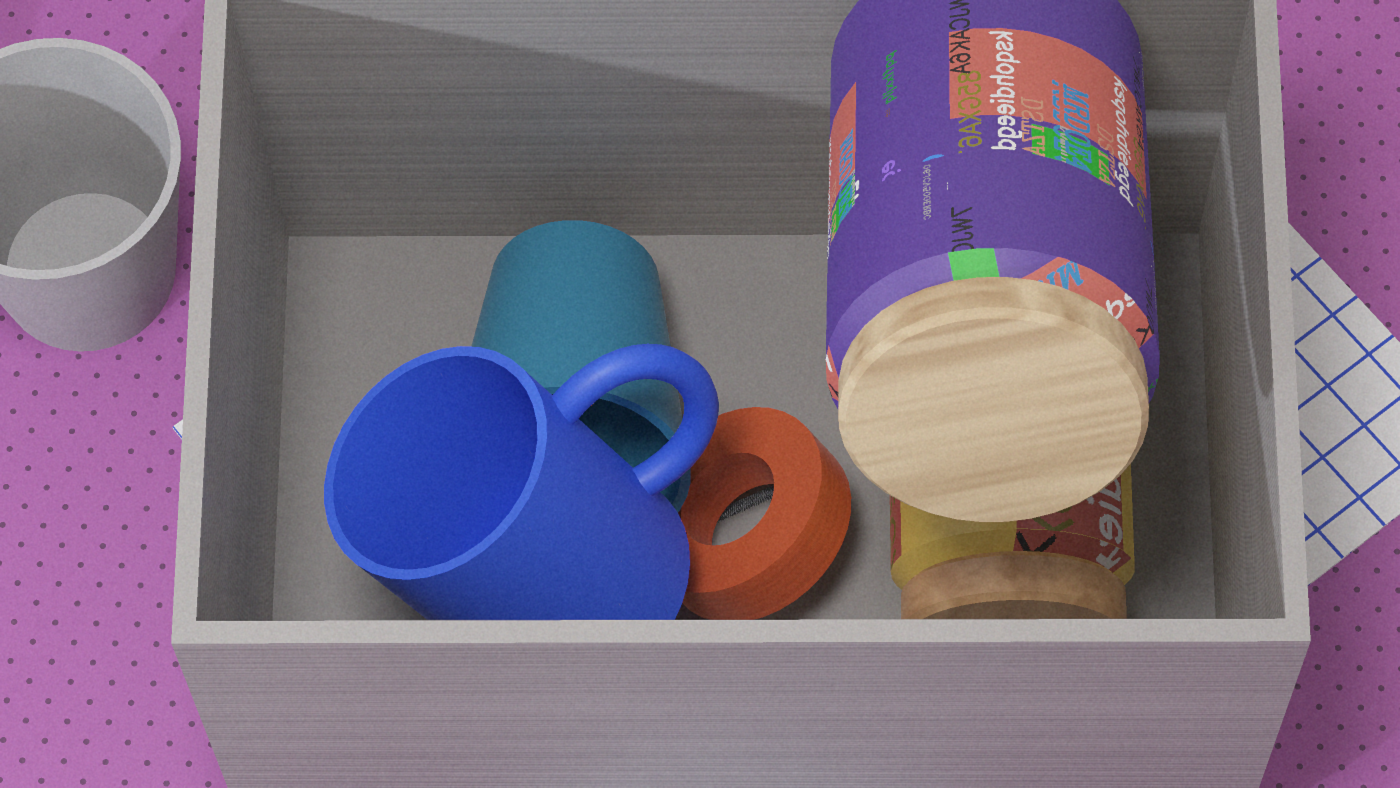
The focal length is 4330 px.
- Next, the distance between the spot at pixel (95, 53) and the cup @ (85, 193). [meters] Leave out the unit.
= 0.08
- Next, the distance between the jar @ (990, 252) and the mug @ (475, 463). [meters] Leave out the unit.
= 0.22
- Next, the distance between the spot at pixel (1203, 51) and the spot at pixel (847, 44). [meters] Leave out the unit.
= 0.11
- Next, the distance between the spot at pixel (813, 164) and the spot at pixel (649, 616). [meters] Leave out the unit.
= 0.16
